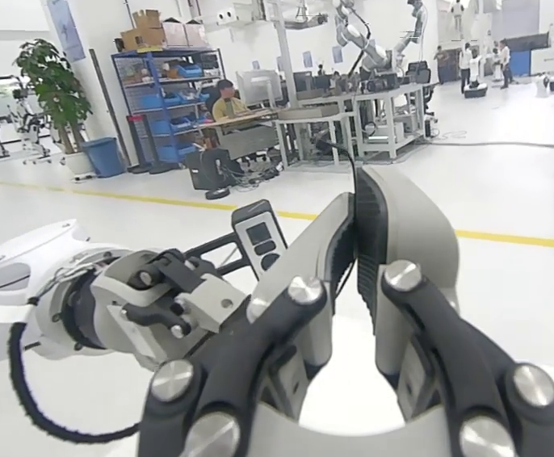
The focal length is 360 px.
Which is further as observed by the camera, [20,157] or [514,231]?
[20,157]

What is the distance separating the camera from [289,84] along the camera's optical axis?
416.2 cm

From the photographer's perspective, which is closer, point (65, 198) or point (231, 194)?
point (231, 194)

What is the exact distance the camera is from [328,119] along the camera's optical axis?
379.3cm

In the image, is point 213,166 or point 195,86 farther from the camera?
point 195,86

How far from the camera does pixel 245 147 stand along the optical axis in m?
4.16

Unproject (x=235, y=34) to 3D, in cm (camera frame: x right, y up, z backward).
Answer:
(-66.6, 335.9, -611.4)

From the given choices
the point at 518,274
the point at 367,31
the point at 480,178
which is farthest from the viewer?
the point at 367,31

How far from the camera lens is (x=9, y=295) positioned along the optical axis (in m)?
0.29

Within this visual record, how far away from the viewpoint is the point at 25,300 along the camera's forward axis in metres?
0.29

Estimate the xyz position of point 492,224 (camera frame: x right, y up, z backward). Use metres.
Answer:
(1.409, 0.021, -2.119)

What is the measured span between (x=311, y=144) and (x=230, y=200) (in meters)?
1.27

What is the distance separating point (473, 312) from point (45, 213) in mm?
4270

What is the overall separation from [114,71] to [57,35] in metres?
0.78

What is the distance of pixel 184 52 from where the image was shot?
4.71 meters

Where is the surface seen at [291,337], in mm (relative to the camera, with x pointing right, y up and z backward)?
(4, -23, -81)

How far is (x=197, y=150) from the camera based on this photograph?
13.603 feet

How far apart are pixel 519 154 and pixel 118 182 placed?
487.6cm

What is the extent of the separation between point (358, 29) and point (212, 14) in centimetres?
434.4

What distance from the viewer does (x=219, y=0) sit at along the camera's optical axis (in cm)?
679.7

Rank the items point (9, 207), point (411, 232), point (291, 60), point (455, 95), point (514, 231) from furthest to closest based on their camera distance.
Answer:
point (455, 95)
point (9, 207)
point (291, 60)
point (514, 231)
point (411, 232)

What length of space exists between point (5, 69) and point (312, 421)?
8801mm

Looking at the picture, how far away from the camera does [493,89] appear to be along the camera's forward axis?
229.25 inches
